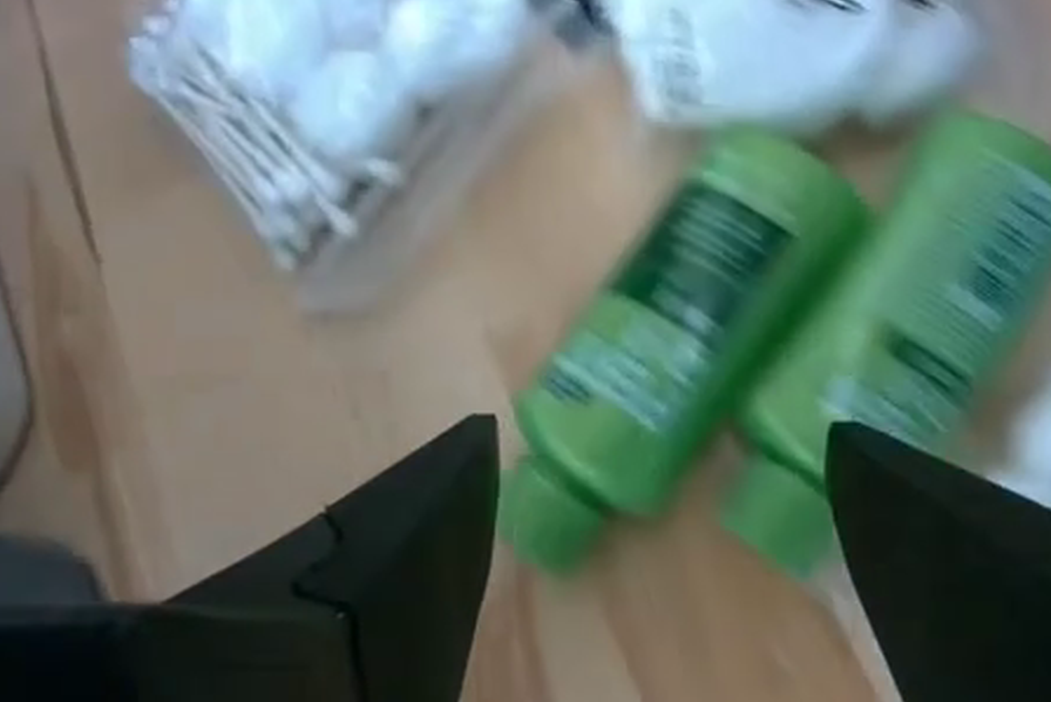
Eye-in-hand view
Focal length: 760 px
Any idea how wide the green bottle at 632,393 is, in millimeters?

It's about 34 millimeters across.

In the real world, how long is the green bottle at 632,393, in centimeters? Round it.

Best guess, 10 centimeters.

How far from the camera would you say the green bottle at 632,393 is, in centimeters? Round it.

It's 14 centimeters away.

